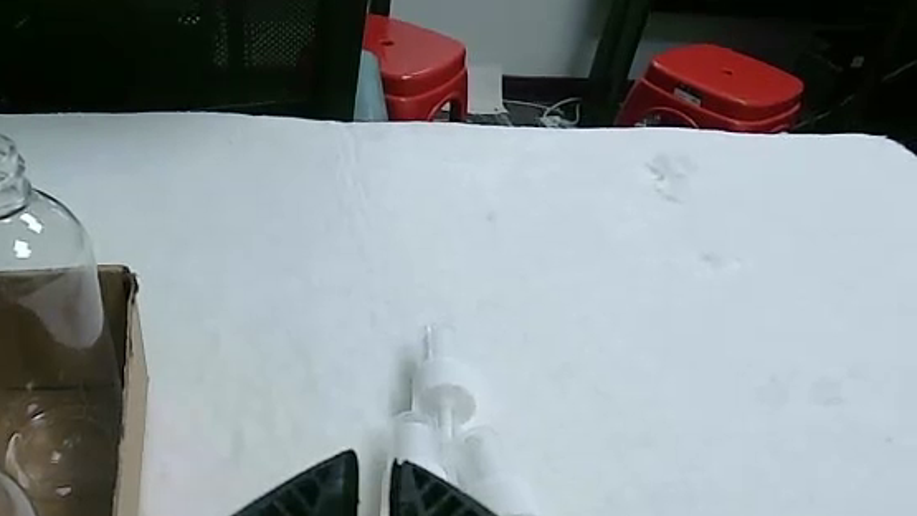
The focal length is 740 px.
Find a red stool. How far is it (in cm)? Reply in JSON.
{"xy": [706, 85], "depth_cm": 156.6}
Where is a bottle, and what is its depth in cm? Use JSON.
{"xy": [9, 273], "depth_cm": 18.9}
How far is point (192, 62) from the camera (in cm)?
60.5
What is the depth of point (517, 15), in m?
2.169
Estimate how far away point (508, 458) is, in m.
0.259
